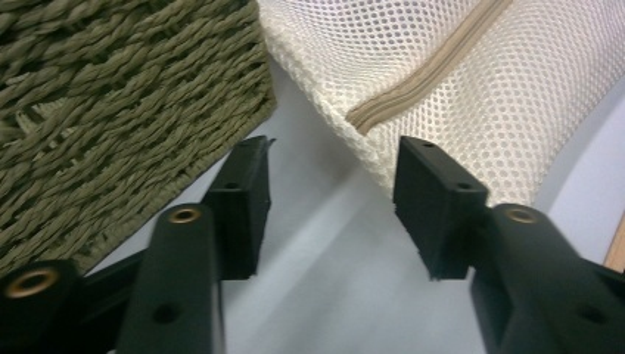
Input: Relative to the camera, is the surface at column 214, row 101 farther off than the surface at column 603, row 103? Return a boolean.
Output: false
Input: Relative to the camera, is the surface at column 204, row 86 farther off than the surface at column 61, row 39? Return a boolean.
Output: true
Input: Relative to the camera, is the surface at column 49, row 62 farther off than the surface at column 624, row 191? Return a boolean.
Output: false
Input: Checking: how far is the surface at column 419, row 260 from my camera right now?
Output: 13.5 centimetres
